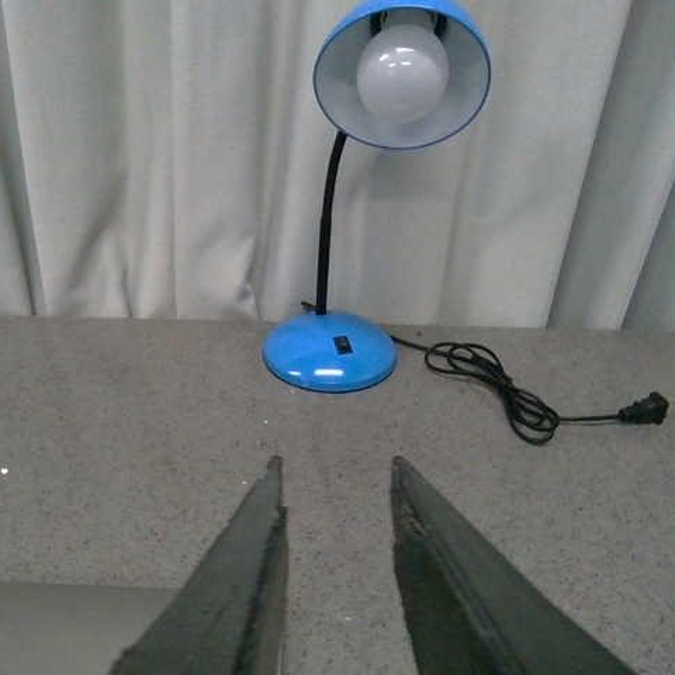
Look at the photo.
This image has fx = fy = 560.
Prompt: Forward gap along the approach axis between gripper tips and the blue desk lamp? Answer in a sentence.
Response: The gripper's remaining advance to be level with the blue desk lamp is 32.3 centimetres.

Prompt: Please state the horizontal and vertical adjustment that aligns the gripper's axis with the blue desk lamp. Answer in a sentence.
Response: The lateral and vertical move bringing the gripper in line with the blue desk lamp is 6.9 centimetres to the right and 4.3 centimetres up.

